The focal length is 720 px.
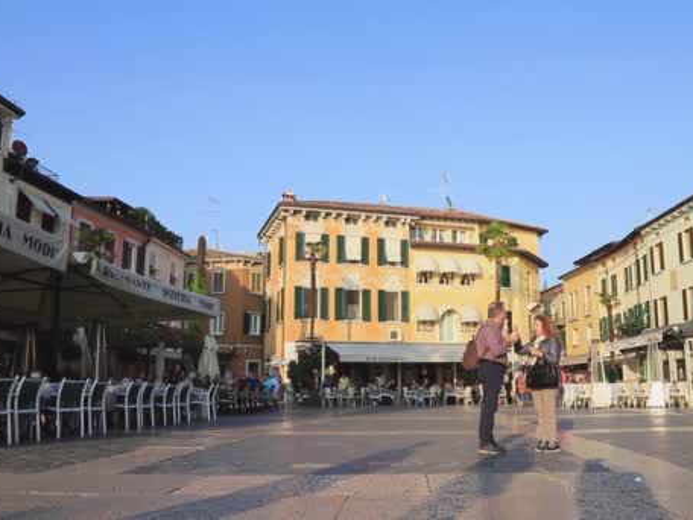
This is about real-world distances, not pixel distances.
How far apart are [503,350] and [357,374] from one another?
102 ft

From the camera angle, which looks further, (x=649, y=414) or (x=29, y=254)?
(x=649, y=414)

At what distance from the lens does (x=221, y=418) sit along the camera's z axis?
17.0 meters

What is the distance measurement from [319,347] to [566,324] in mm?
25051

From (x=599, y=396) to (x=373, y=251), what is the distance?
17740 mm

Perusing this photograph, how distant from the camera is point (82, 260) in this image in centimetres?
1115

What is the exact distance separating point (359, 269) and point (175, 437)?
29.1m

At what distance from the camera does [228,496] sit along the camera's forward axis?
4.97 metres

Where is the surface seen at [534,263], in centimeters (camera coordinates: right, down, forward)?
(1192, 24, 4539)

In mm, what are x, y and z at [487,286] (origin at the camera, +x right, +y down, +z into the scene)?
(8065, 1526, 41147)

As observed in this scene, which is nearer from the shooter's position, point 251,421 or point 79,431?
point 79,431

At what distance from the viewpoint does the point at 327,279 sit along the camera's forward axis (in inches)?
1532

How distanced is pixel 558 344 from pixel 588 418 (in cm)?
842

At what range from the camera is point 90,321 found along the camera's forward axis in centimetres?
1709

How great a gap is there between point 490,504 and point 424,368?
3473 cm

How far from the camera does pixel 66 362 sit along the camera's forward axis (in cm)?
1413

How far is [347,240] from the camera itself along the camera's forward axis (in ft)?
129

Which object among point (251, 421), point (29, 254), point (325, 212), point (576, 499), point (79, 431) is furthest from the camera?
point (325, 212)

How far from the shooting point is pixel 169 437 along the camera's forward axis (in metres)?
10.5

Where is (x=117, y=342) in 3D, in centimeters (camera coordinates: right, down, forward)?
(-1020, 371, 3309)

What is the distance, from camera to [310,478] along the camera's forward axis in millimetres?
5805

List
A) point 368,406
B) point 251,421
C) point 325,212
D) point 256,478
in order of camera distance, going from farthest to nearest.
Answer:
1. point 325,212
2. point 368,406
3. point 251,421
4. point 256,478

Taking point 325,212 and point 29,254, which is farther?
point 325,212
